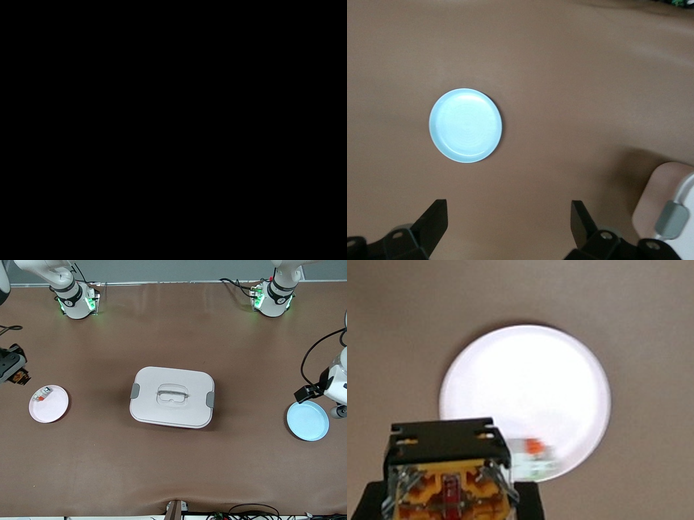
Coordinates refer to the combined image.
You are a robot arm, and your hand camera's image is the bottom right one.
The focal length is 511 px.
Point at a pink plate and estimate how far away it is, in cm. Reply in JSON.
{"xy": [521, 380], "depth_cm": 57.0}
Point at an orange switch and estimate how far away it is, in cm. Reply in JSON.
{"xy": [451, 494], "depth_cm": 13.5}
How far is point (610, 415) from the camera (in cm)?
58.3
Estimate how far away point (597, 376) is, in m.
0.56
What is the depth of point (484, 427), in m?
0.16
